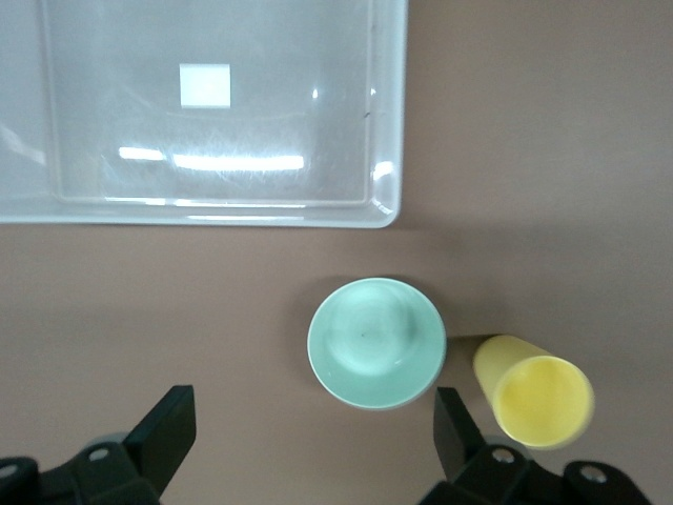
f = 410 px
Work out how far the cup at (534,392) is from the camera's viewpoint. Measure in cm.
37.1 cm
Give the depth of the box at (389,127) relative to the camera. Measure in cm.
30.5 cm
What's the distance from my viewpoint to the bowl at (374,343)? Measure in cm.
39.8 cm
